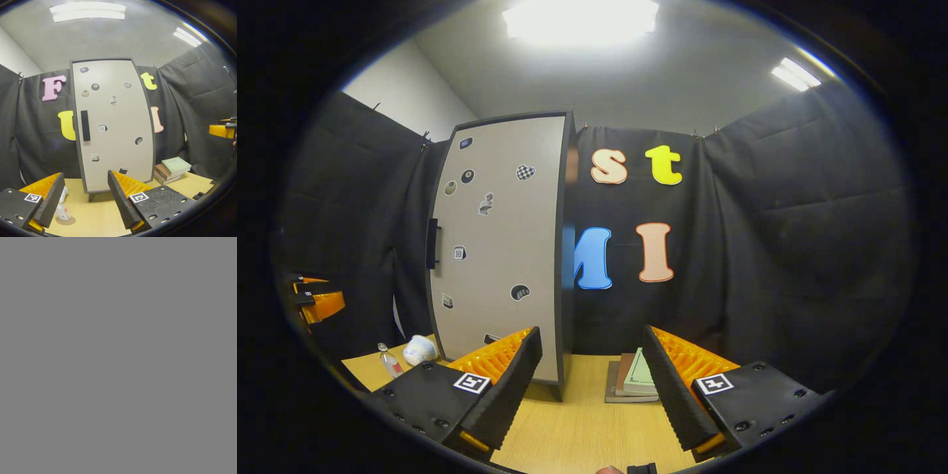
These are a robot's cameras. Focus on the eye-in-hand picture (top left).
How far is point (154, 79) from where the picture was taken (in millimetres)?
827

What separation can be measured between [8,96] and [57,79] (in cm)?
49.7

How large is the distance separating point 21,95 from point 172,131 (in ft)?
4.187

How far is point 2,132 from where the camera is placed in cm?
41.9

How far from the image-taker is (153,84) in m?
0.816

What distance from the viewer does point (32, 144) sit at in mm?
561

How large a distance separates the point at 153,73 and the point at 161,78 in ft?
0.300

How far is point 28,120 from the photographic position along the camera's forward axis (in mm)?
565

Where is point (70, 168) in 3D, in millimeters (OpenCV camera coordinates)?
(-337, 440, 652)

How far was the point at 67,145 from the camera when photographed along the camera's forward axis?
2.143 feet

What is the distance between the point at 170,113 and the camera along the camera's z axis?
2.648 ft

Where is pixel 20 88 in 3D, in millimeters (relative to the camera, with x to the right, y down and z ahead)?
(-778, -308, 548)

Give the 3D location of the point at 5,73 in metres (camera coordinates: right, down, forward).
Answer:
(-0.932, -0.495, 0.423)

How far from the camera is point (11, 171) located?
0.379 m

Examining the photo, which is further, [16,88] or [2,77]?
[16,88]

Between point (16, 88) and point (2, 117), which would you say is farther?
point (16, 88)

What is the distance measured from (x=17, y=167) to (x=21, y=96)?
2.319 feet

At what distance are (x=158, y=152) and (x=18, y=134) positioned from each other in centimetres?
110.1

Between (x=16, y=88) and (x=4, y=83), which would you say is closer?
(x=4, y=83)

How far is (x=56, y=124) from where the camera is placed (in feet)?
2.106

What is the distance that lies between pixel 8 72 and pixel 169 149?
164.1 cm
